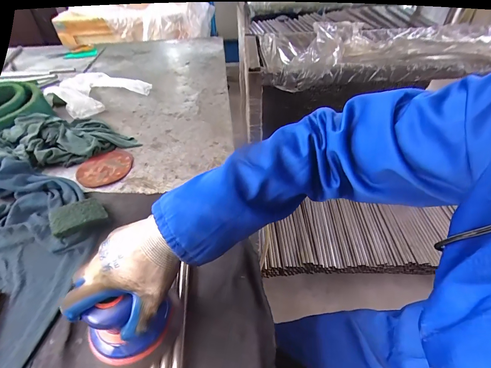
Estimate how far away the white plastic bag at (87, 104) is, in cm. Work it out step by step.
Edge pixels: (43, 94), (151, 85)
Real size ≈ 35.2 cm
Size in pixels = √((151 − 43)² + (94 − 85)²) = 108 px
Focal length ≈ 270 px
Depth = focal length × real size ÷ size in pixels = 270 × 35.2 ÷ 108 = 88.0 cm
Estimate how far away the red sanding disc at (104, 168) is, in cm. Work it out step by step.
Edge pixels: (76, 179), (133, 159)
Real size ≈ 13.8 cm
Size in pixels = √((133 − 76)² + (179 − 159)²) = 60 px
Depth = focal length × real size ÷ size in pixels = 270 × 13.8 ÷ 60 = 62.1 cm
